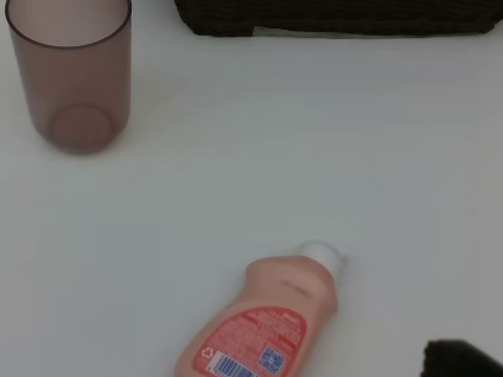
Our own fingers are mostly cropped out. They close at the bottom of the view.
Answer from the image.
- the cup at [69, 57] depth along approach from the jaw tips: 27.9 centimeters.
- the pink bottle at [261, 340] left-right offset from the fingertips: 3.9 centimeters right.
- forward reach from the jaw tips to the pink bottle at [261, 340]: 20.2 centimeters.
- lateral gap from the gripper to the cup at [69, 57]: 6.1 centimeters left.
